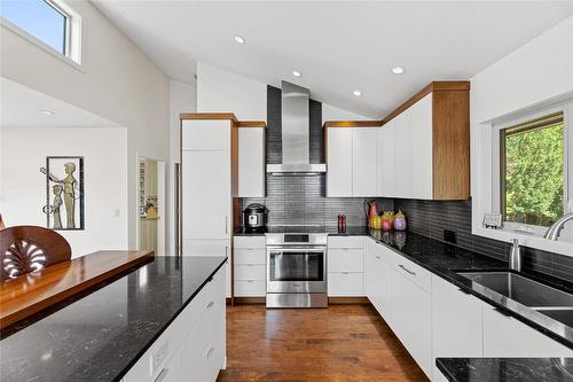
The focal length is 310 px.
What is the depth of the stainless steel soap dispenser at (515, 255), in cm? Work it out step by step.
Opposite edges: (515, 238), (515, 271)
Physical size: about 20.0 cm
Size in the image = 271 - 238 = 33 px
Distance from the camera = focal length * physical size / size in the image = 310 * 20.0 / 33 = 187.9 cm
